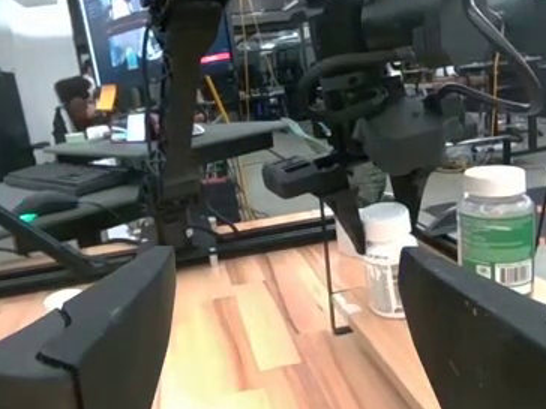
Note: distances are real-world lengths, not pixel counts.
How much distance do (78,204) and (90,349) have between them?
3.103 ft

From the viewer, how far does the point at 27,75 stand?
465.2cm

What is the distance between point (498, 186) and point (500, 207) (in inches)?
0.71

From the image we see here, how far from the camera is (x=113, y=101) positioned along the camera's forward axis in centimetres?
142.2

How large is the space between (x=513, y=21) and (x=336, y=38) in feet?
14.561

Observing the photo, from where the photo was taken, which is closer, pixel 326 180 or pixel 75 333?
pixel 75 333

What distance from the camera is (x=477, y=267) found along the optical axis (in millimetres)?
446

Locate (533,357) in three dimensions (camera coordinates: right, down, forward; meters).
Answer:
(0.034, 0.020, 0.067)

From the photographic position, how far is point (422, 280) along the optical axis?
9.7 centimetres

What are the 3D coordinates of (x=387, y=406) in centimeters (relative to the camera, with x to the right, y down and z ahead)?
(9.1, 16.1, 39.9)

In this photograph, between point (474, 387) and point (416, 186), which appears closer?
point (474, 387)

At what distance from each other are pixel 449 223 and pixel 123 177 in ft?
2.320

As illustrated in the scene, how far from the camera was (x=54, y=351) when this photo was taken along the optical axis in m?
0.060

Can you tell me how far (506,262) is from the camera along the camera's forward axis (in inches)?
16.98

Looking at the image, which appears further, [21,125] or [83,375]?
[21,125]

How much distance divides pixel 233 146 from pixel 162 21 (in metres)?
0.628

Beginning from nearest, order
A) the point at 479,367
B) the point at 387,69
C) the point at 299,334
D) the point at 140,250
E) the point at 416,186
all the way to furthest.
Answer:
the point at 479,367
the point at 387,69
the point at 416,186
the point at 299,334
the point at 140,250

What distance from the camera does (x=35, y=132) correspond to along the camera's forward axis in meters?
4.780

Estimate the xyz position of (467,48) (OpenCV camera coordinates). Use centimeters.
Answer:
(12.6, -10.2, 31.5)

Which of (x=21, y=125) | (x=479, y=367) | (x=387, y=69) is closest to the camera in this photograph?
(x=479, y=367)

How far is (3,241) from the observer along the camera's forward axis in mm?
826

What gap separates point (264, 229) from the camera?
31.92 inches

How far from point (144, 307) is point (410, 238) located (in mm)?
372
